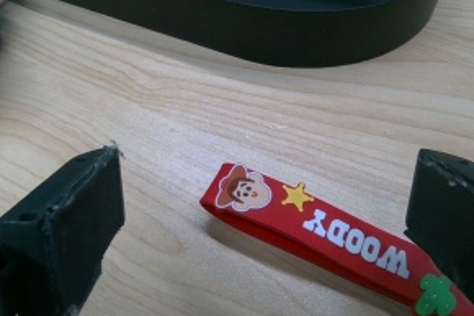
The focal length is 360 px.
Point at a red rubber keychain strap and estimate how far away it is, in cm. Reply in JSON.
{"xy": [270, 208], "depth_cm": 11.0}
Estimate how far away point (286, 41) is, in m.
0.16
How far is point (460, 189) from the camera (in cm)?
7.2
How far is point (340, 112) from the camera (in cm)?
15.1
